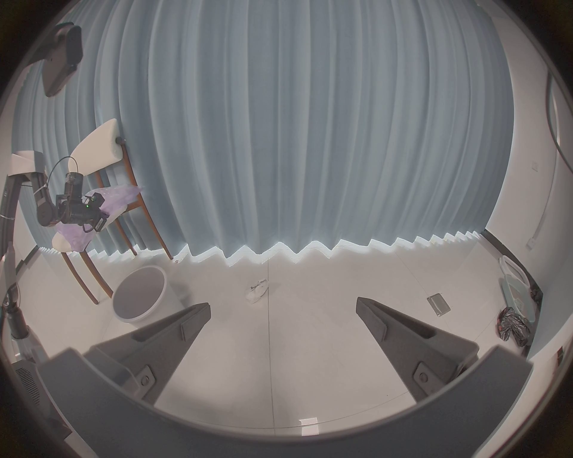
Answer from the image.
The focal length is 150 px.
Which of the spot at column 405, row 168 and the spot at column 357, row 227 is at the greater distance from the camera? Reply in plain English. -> When the spot at column 405, row 168 and the spot at column 357, row 227 are compared by camera distance, the farther is the spot at column 357, row 227.
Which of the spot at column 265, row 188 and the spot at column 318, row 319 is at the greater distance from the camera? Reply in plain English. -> When the spot at column 265, row 188 and the spot at column 318, row 319 are compared by camera distance, the farther is the spot at column 265, row 188.
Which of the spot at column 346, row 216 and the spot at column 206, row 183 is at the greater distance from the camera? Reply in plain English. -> When the spot at column 346, row 216 and the spot at column 206, row 183 are compared by camera distance, the farther is the spot at column 346, row 216.
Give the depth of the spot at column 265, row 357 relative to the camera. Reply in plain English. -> The picture puts the spot at column 265, row 357 at a depth of 43.2 centimetres.
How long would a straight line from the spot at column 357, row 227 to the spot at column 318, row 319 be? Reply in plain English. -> A string stretched from the spot at column 357, row 227 to the spot at column 318, row 319 would measure 52.5 centimetres.
